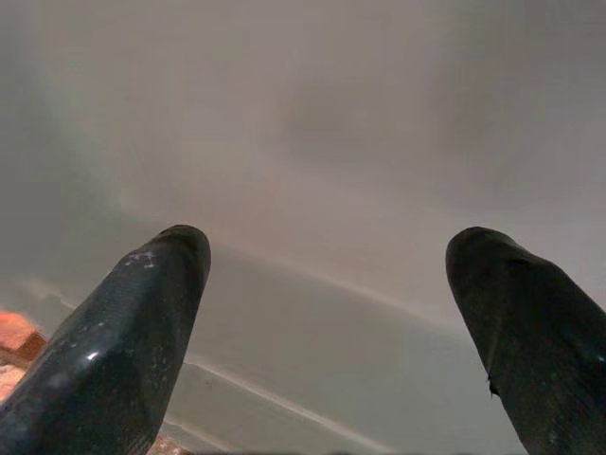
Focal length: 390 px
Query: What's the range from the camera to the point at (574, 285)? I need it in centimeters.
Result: About 6.8 cm
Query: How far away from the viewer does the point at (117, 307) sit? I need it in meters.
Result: About 0.061 m
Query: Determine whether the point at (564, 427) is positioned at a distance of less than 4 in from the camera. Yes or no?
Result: Yes
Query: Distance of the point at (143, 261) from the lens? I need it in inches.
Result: About 2.8 in
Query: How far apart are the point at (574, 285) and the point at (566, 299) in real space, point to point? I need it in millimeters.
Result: About 5 mm
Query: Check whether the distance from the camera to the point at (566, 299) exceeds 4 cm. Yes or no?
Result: Yes
